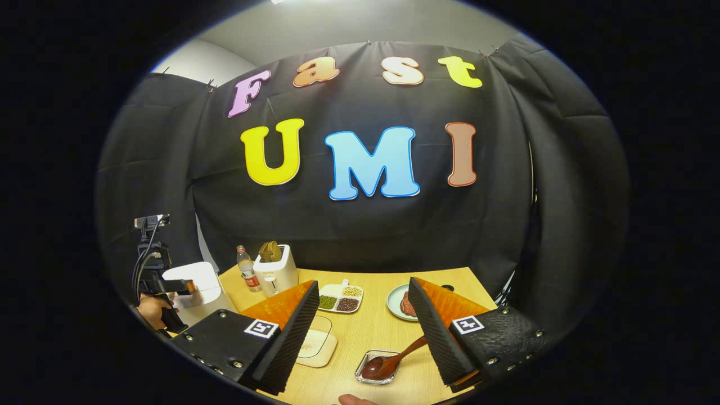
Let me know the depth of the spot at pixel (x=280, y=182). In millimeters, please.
707 mm
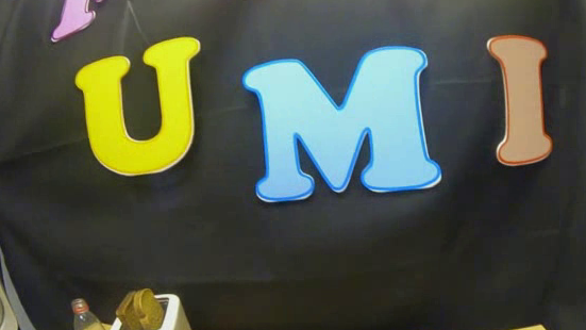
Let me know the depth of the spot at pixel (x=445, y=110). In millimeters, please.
590 mm
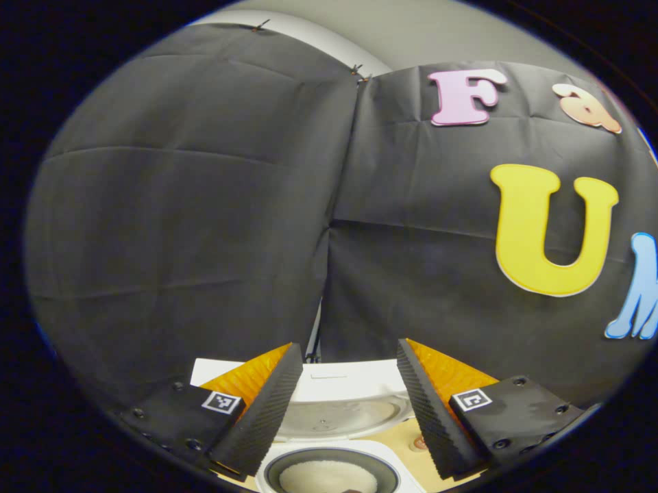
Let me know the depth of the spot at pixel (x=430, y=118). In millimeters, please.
523 mm
